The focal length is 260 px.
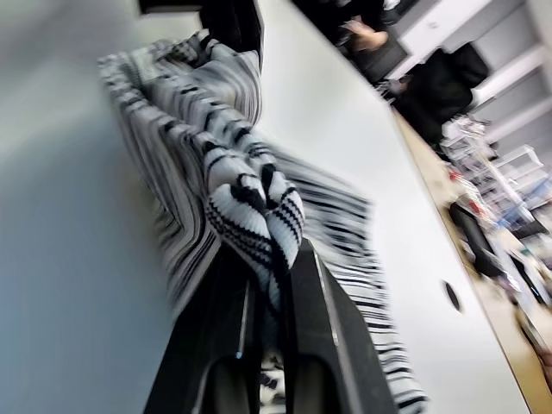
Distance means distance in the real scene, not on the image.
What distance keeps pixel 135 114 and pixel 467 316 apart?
48.7 cm

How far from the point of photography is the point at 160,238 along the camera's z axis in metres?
0.148

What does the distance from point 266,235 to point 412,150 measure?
839 mm

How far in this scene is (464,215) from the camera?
0.650m

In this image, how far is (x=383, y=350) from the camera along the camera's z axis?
8.30 inches

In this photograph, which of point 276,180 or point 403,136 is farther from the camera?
point 403,136

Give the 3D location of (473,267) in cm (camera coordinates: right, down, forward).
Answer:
(42.2, 9.6, 55.7)

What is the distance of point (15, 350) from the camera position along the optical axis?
0.097 meters

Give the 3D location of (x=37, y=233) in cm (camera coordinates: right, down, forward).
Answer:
(-10.9, 0.5, 12.0)

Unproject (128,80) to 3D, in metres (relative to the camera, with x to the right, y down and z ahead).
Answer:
(-0.070, -0.068, 0.126)

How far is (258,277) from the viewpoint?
61 millimetres

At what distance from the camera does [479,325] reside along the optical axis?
40.9cm

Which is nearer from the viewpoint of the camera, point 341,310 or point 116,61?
point 341,310

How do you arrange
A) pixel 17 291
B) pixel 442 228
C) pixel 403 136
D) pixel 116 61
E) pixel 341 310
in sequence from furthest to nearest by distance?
pixel 403 136, pixel 442 228, pixel 116 61, pixel 17 291, pixel 341 310

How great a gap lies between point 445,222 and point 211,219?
665 millimetres

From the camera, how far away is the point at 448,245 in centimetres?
51.2

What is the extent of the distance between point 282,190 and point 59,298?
0.110m

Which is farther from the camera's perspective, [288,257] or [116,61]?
[116,61]

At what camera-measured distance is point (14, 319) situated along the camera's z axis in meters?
0.101

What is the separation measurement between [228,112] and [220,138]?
15 mm

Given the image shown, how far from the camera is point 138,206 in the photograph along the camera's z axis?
152 mm

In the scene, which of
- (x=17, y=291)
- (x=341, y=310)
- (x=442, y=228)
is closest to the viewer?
(x=341, y=310)
